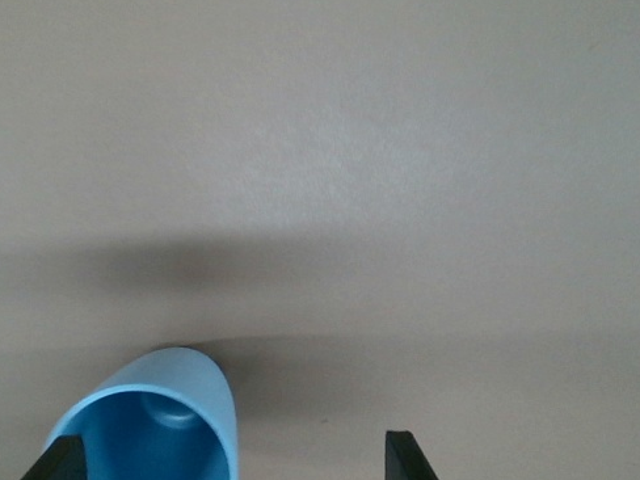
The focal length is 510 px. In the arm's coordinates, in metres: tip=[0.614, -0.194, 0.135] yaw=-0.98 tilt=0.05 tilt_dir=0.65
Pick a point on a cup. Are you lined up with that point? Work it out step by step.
Cup: pixel (156, 426)
Spot straight below the gripper: (250, 342)
Error right in the image ≈ -0.056 m
Error up in the image ≈ -0.050 m
Image right, in the arm's axes = (cos(yaw), sin(yaw)) = (cos(-0.98), sin(-0.98)) = (0.557, -0.830)
Image up, in the arm's axes = (-sin(yaw), cos(yaw)) = (0.830, 0.557)
Move = error right × image right + error up × image up = -0.056 × (0.557, -0.830) + (-0.050) × (0.830, 0.557) = (-0.073, 0.019) m
Goal = tip + move = (0.614, -0.194) + (-0.073, 0.019) = (0.541, -0.175) m
Distance to move = √((-0.073)² + 0.019²) = 0.075 m
Lined up (within 0.02 m)? 0.075 ≥ 0.02, so no
